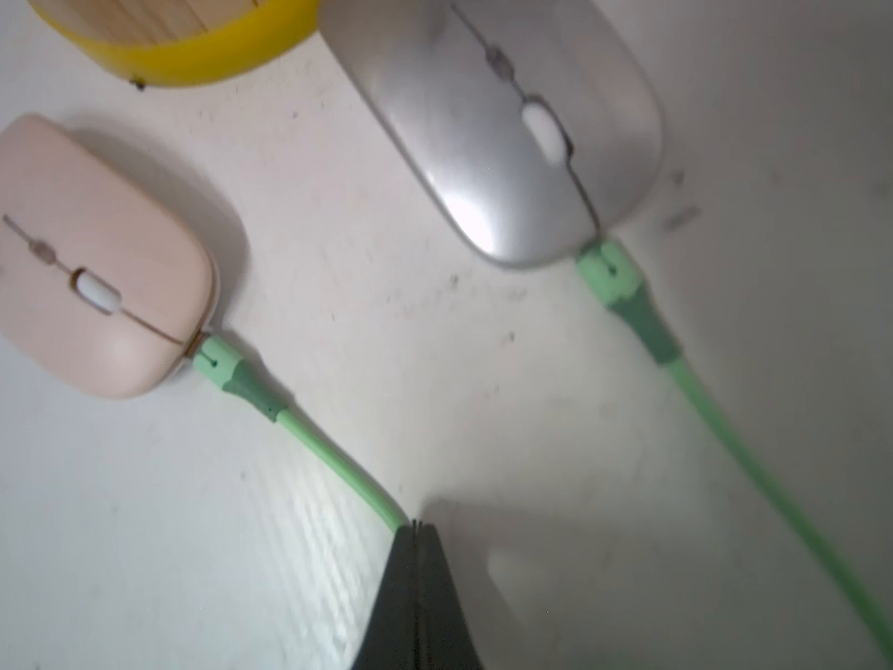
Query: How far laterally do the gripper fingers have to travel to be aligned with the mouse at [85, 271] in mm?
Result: Close to 96 millimeters to the left.
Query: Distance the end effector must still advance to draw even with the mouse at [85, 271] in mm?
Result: I'd say 41 millimeters.
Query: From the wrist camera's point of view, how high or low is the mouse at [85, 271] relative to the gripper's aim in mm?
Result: You need 54 millimeters up.
